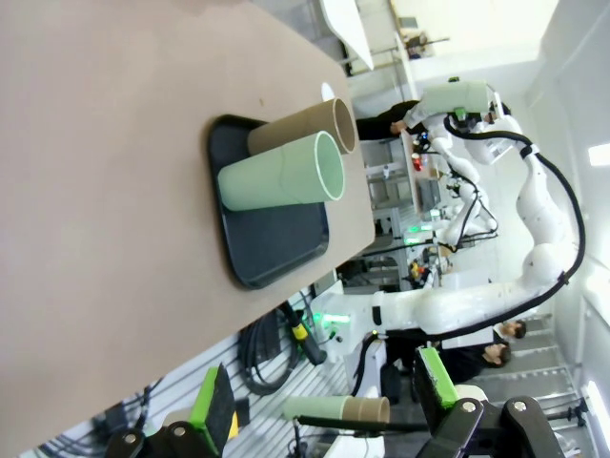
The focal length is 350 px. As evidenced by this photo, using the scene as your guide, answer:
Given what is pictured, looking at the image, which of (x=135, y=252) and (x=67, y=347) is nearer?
(x=67, y=347)

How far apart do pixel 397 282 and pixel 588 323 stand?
2373 mm

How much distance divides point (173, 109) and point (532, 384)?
4.19 m

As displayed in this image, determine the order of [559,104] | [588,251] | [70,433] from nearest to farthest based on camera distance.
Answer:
[70,433]
[588,251]
[559,104]

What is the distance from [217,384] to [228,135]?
1.460 feet

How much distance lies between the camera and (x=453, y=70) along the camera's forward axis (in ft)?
11.49

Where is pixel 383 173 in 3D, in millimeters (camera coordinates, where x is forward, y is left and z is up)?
(2424, -563, 439)

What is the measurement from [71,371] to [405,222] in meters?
2.63

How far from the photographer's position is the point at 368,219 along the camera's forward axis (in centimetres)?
107.5

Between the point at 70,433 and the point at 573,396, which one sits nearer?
the point at 70,433

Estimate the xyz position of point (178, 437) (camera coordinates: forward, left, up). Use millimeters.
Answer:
(85, 37, -59)

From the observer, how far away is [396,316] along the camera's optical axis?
91.0 centimetres

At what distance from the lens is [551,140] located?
11.679ft

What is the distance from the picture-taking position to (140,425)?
16.14 inches

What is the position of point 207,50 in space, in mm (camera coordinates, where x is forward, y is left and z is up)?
(469, 151, 284)

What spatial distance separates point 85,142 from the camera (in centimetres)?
29.0

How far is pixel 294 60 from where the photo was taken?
0.74m

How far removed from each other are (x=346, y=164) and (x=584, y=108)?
10.773 ft

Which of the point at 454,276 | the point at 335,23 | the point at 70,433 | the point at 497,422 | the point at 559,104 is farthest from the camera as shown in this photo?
the point at 559,104

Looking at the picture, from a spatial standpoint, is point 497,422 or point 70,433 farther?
point 70,433

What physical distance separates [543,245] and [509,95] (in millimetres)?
4532

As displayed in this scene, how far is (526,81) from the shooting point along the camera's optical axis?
141.62 inches

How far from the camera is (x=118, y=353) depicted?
29.8cm
